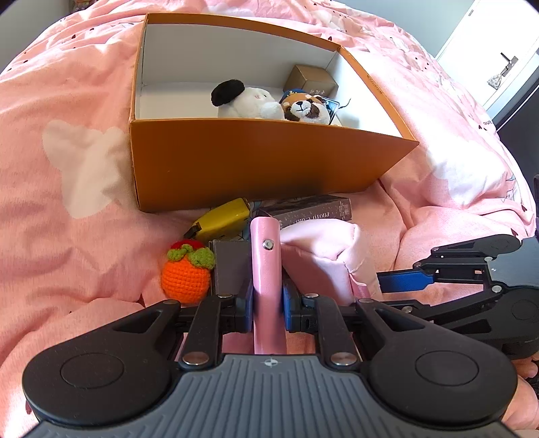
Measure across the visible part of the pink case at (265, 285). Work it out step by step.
Actual size ~ 1.5 cm
Edge pixels: (253, 286), (281, 285)
Size in pixels = sqrt((281 - 253)**2 + (286 - 285)**2) = 28 px
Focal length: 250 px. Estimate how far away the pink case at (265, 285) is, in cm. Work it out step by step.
Depth = focal length * actual size / size in pixels = 250 * 1.5 / 28 = 13.4 cm
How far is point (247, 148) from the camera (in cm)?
17.9
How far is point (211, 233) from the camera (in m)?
0.218
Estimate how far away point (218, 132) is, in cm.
15.4
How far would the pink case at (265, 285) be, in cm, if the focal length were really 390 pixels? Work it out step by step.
Depth = focal length * actual size / size in pixels = 390 * 1.5 / 28 = 20.9 cm
